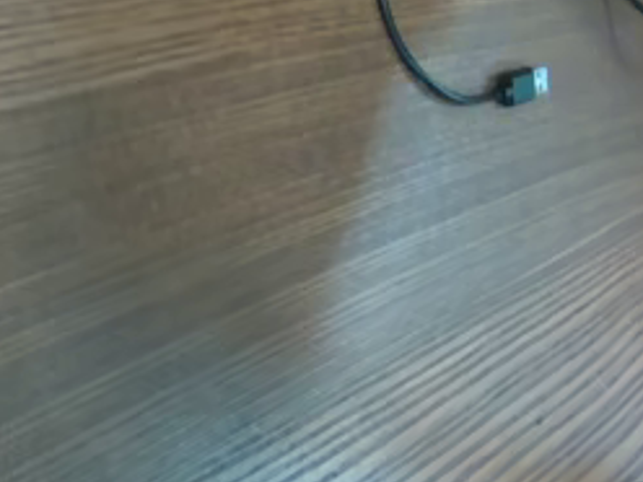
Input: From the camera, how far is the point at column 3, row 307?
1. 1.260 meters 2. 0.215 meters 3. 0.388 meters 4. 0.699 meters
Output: 2
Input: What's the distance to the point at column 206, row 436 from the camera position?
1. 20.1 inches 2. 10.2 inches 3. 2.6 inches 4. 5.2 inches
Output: 2
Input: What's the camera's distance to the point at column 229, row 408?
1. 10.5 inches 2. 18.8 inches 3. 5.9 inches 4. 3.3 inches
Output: 1
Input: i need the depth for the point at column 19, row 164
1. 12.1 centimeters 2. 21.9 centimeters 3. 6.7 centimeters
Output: 2
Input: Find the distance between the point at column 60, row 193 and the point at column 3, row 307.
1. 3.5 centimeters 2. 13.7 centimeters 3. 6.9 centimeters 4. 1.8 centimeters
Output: 1
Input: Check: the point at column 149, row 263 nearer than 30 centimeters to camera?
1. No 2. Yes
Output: 2
